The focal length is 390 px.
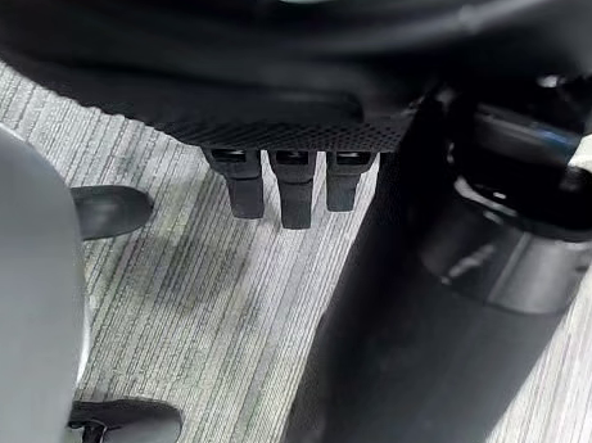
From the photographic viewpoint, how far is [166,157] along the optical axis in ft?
1.938

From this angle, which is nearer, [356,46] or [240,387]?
[356,46]

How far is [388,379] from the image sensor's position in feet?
0.219

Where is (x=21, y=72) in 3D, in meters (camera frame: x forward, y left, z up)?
(0.066, 0.043, 0.024)

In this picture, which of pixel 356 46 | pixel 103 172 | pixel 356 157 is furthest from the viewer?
pixel 103 172

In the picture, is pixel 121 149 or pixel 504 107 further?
pixel 121 149

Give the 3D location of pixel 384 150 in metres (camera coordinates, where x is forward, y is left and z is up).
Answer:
(0.086, -0.020, 0.016)

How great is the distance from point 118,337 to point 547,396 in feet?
2.948

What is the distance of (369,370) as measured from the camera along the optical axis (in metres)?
0.069

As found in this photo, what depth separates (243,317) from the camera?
0.636 m

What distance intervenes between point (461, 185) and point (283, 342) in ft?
2.112

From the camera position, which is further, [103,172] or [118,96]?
[103,172]

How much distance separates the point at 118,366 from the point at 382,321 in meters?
0.610

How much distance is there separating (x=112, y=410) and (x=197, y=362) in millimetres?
120

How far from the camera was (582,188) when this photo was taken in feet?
0.183

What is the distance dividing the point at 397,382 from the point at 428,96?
0.158ft

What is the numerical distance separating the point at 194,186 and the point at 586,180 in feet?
1.917

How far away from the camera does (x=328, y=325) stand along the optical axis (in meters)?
0.080

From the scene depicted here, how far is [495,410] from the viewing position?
0.066 metres

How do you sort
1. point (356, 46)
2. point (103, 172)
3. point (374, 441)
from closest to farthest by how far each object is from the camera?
point (356, 46) → point (374, 441) → point (103, 172)

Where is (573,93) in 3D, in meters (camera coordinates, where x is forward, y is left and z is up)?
(0.054, -0.041, 0.019)

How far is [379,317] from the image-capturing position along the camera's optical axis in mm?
65

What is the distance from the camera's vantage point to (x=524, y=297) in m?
0.054
